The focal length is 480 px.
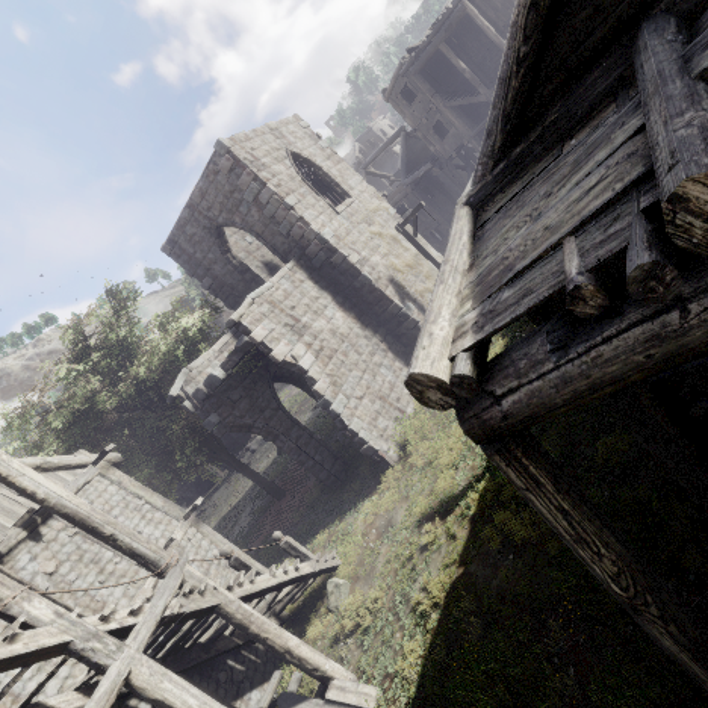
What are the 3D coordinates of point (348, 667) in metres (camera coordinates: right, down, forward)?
(-0.06, 6.86, 10.76)

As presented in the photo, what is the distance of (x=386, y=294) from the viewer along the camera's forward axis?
18487mm

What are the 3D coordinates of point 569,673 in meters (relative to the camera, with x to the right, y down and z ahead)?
(2.93, 4.31, 6.31)

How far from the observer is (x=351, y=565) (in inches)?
544

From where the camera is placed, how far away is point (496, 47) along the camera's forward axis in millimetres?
27489

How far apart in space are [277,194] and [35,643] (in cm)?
1462

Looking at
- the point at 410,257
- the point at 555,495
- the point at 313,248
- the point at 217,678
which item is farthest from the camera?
the point at 410,257

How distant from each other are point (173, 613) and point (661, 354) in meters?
8.89

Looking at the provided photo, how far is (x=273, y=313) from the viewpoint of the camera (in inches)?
641

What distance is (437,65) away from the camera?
1159 inches

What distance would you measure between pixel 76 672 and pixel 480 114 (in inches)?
1265

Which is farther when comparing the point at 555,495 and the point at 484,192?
the point at 484,192

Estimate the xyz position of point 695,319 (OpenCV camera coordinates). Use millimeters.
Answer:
(1757, -179, 2316)

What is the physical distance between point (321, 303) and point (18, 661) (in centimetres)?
1306

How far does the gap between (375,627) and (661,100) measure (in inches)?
442

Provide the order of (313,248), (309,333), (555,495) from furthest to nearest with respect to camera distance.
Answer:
(313,248), (309,333), (555,495)

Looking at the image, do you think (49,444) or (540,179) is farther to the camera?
(49,444)

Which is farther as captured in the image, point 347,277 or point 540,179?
point 347,277

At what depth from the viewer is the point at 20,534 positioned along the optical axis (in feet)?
35.7

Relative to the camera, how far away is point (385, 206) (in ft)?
73.0

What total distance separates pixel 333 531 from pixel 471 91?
87.7 ft

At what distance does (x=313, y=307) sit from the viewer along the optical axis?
17.6 meters

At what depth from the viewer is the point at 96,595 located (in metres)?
10.9
